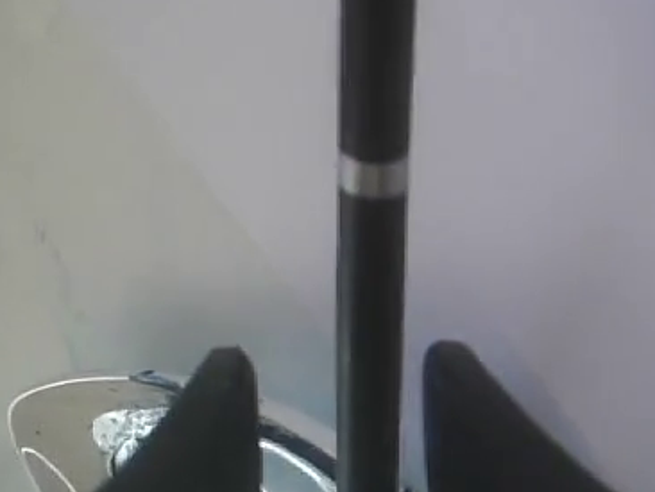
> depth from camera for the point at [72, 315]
The point at [72, 315] sits about 33.2 cm away.
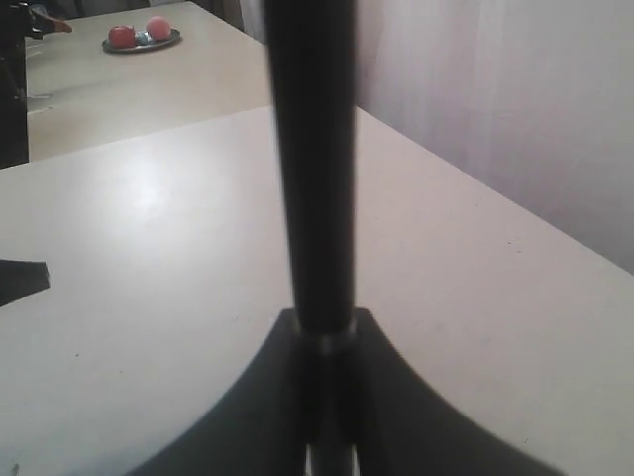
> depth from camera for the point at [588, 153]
The point at [588, 153] sits about 73.2 cm away.
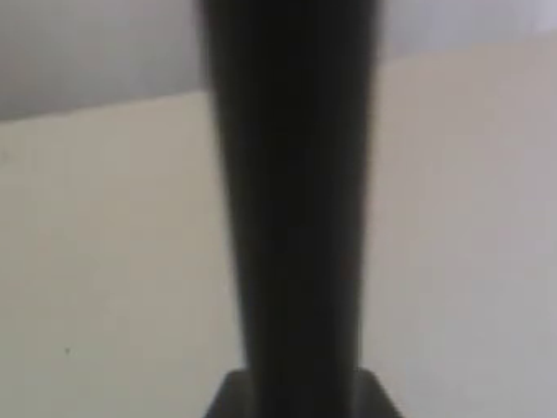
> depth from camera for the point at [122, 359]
The point at [122, 359] sits about 42.4 cm away.
